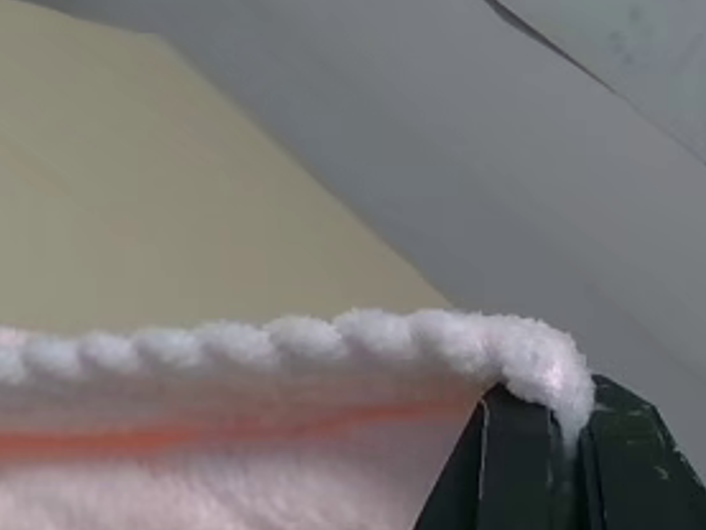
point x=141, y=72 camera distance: 1.11 m
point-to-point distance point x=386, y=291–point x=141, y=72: 0.36 m
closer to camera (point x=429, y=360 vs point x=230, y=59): point x=429, y=360
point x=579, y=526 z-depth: 0.09 m
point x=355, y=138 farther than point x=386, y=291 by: 0.47 m
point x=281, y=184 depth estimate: 1.09 m
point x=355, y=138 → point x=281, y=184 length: 0.41 m
